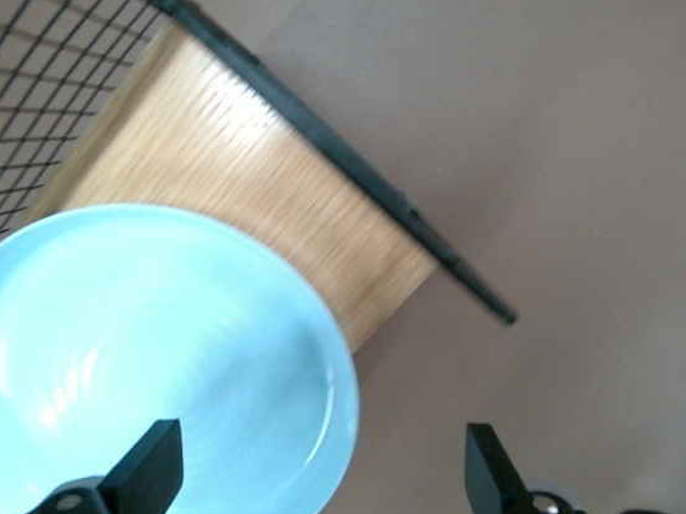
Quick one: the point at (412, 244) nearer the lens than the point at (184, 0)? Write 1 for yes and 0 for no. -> 0
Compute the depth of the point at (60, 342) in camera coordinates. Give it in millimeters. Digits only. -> 220
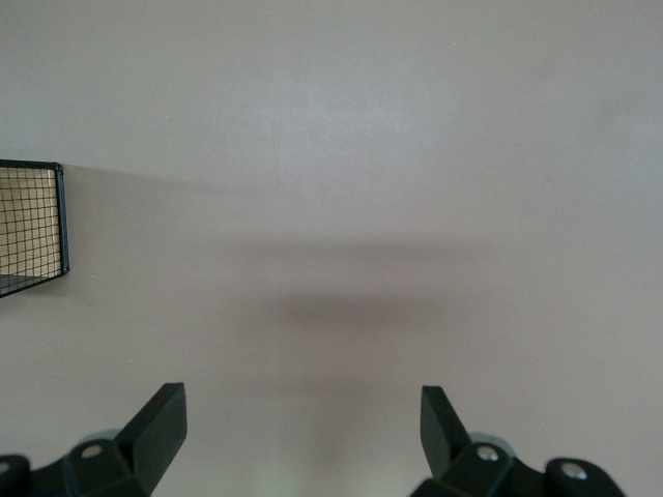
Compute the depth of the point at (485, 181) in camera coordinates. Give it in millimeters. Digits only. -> 543
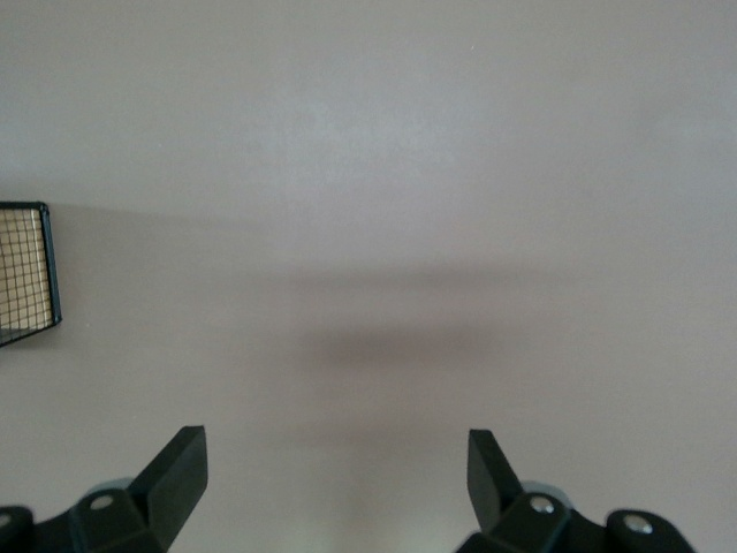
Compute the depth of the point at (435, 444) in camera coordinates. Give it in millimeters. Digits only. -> 600
